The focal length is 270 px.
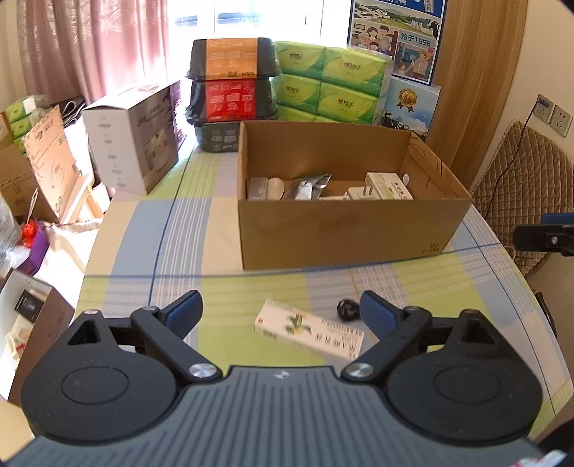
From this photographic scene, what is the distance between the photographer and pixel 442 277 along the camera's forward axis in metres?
0.378

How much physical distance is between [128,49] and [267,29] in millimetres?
835

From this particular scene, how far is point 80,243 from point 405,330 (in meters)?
0.941

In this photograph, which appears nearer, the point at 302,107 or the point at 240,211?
the point at 240,211

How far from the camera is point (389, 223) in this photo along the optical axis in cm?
32.9

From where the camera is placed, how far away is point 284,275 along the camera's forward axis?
14.66 inches

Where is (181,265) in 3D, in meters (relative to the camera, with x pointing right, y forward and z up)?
(-0.146, 0.369, -0.054)

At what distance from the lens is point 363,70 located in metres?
0.447

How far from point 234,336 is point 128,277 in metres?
0.182

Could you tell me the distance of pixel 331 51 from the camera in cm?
45.6

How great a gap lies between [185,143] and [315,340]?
1.818ft

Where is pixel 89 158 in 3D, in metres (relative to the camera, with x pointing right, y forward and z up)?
(-1.089, 1.195, 0.396)

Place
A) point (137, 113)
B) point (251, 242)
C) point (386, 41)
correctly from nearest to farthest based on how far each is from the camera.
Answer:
point (251, 242)
point (137, 113)
point (386, 41)

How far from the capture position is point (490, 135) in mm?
791

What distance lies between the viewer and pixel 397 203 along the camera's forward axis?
0.988 feet

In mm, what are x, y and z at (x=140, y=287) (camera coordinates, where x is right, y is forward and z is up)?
(-199, 334, -84)

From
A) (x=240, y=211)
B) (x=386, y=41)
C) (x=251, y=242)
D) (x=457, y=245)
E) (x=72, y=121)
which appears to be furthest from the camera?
(x=72, y=121)

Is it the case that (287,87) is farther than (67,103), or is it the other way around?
(67,103)

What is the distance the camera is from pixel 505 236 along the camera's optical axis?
729 millimetres

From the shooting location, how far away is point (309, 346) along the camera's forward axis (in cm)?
27.5

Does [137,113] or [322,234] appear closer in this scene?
[322,234]

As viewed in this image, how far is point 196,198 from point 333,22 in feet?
4.973

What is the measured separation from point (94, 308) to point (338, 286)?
35.2cm
